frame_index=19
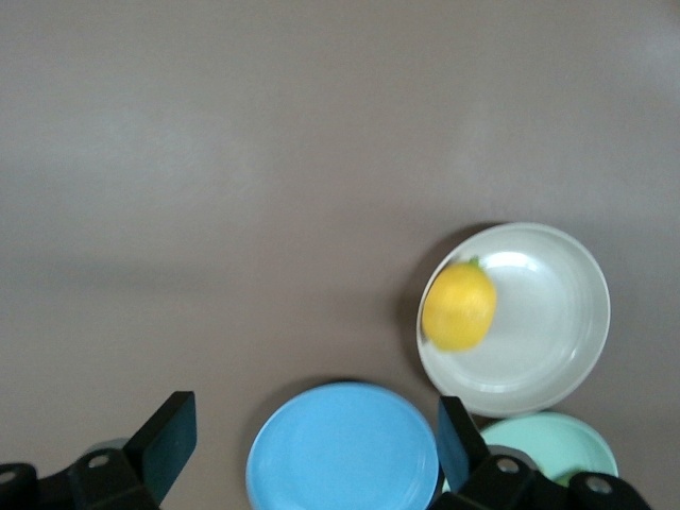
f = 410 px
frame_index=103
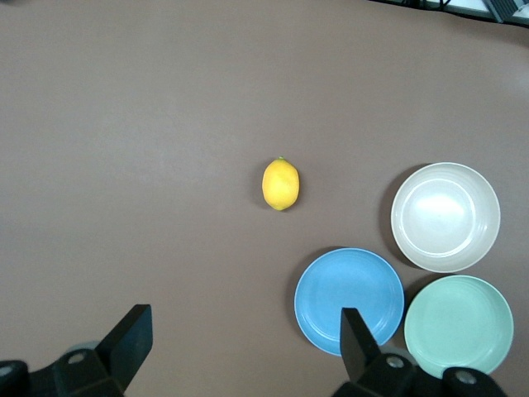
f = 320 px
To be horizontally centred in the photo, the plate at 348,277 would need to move left.
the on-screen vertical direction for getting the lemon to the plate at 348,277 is down
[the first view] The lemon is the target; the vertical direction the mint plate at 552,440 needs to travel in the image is up.
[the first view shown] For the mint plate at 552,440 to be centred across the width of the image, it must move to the left.
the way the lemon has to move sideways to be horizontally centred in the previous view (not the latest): left.
